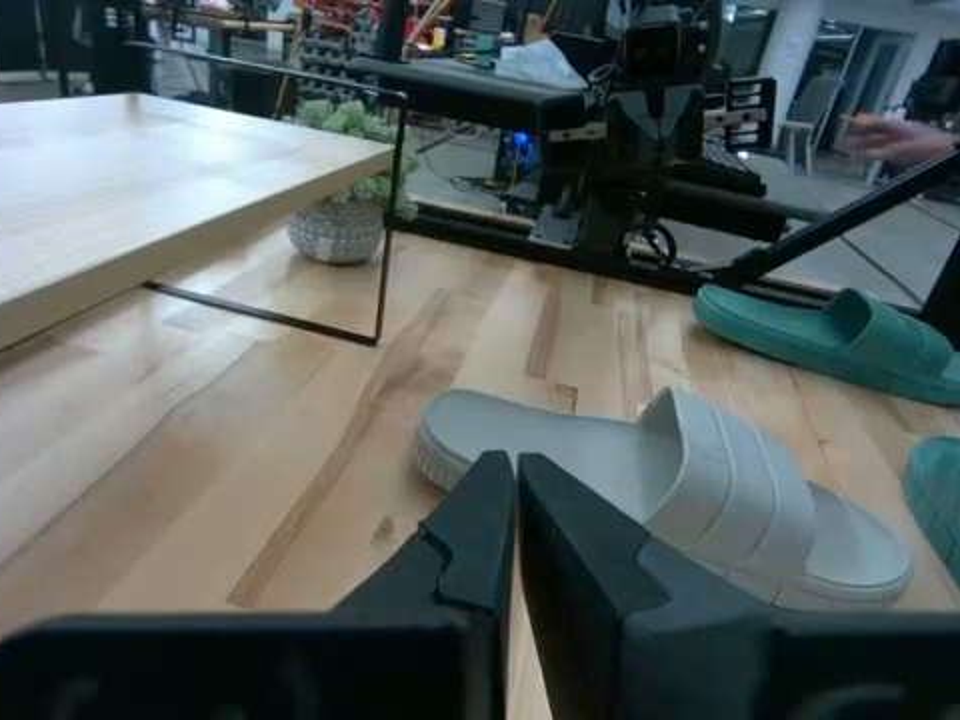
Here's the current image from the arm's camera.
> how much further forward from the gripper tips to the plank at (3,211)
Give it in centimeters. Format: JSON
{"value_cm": 16.6}
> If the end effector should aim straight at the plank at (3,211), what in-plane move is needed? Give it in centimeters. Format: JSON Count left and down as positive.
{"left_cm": 19.3, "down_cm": -2.6}
